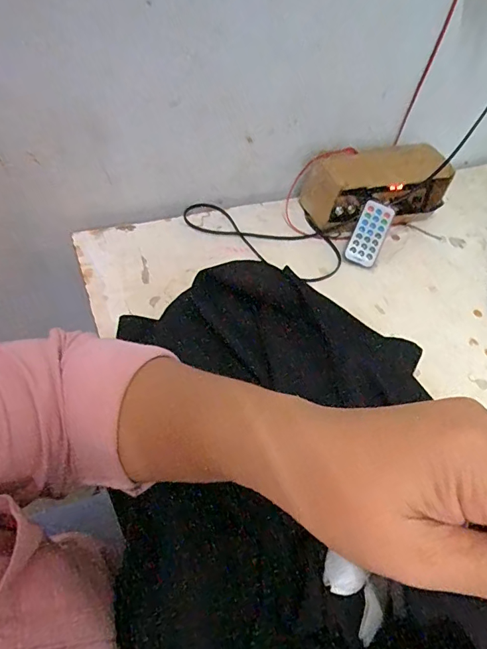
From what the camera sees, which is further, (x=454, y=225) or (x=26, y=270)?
(x=454, y=225)

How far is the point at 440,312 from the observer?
0.522 meters

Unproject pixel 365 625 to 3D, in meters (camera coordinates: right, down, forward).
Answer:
(0.072, 0.177, 0.259)

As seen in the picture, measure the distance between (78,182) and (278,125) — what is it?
0.798 ft

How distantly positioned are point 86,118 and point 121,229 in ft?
0.440

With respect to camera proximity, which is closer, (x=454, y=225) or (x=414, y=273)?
(x=414, y=273)

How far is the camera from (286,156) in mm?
562

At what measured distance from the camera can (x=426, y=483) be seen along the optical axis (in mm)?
143

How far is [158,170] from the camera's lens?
52.4cm

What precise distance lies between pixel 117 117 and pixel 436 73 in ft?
1.323

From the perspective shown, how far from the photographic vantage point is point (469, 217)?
0.631 metres

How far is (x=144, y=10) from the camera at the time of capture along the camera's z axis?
0.389 m

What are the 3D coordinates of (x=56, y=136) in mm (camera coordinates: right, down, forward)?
(-186, -187, 439)

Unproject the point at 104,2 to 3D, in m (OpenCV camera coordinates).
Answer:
(-0.112, -0.260, 0.357)

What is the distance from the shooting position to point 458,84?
0.581 meters

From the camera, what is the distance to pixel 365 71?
513 millimetres

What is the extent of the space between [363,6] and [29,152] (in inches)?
14.55

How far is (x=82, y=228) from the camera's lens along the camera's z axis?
52.9cm

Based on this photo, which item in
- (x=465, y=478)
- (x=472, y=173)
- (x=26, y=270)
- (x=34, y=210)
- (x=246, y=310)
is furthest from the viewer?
(x=472, y=173)

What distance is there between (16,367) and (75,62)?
0.277 metres

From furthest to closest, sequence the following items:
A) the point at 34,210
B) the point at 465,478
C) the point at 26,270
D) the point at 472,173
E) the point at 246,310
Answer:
the point at 472,173 → the point at 26,270 → the point at 34,210 → the point at 246,310 → the point at 465,478

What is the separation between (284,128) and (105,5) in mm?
237

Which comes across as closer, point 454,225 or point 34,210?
point 34,210
